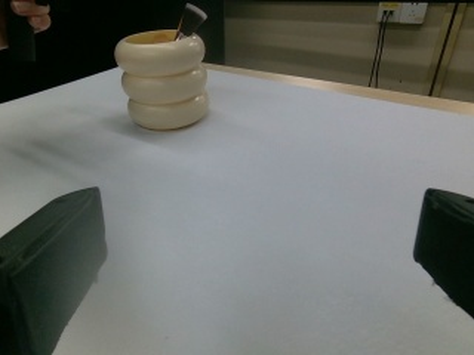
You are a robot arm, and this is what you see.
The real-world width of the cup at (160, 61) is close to 10 cm.
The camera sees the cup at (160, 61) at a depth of 34 cm.
